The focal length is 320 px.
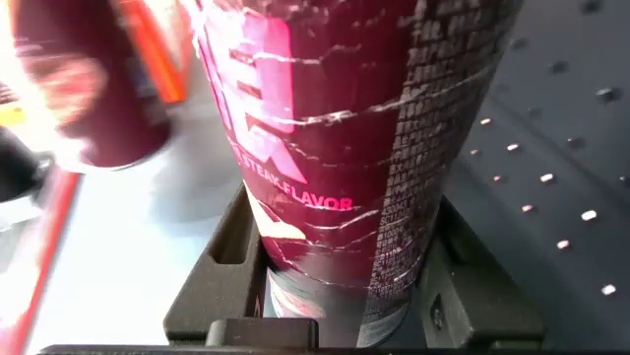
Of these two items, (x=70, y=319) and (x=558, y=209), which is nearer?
(x=558, y=209)

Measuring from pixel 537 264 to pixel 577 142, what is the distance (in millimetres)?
72

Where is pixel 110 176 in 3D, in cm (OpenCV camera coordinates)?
(-17.2, 0.0, 27.2)

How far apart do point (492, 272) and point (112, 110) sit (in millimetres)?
185

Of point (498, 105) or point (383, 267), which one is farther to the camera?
point (498, 105)

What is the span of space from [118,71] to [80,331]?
5.92 inches

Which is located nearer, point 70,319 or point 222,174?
point 70,319

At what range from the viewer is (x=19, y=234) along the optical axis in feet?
0.779

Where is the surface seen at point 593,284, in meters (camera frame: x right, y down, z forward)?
(0.130, 0.051, 0.151)

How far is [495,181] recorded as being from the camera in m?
0.194

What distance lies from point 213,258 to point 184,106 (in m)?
0.290

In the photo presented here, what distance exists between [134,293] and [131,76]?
0.131m

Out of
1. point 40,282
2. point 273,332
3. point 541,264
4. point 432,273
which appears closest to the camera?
point 273,332

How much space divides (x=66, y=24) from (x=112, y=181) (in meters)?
0.156

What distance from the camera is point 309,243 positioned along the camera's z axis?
2.82 inches

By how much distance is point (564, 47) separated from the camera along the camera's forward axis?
0.135 m

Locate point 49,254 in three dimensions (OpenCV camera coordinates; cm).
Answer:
(-18.4, 5.5, 22.3)

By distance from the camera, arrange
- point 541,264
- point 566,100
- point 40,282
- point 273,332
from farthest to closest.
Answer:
point 40,282 → point 541,264 → point 566,100 → point 273,332

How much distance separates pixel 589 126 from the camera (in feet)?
0.441

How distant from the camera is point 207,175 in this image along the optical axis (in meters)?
0.266

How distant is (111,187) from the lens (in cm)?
26.3

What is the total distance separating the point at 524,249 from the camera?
18.1 cm

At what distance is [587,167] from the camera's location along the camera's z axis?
0.458ft
